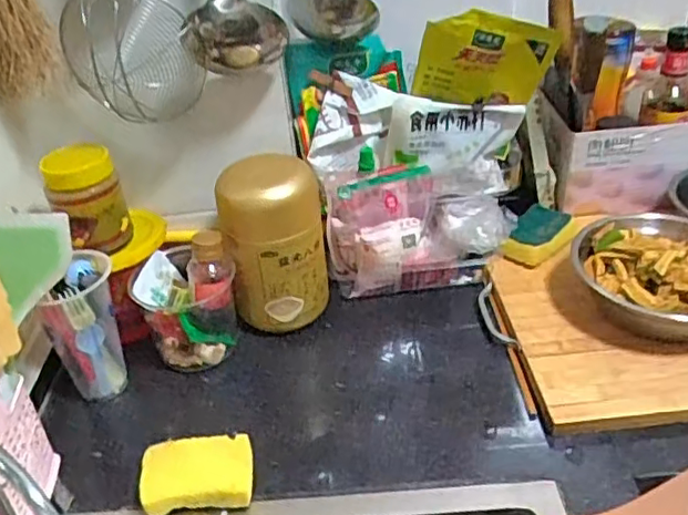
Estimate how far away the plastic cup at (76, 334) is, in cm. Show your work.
Endpoints: (74, 250), (96, 401)
Actual span: about 15.8 cm
Span in pixels = sqrt((96 - 74)^2 + (401 - 250)^2) = 153 px
Focal length: about 660 px
Distance = focal length * actual span / span in pixels = 660 * 15.8 / 153 = 68.2 cm
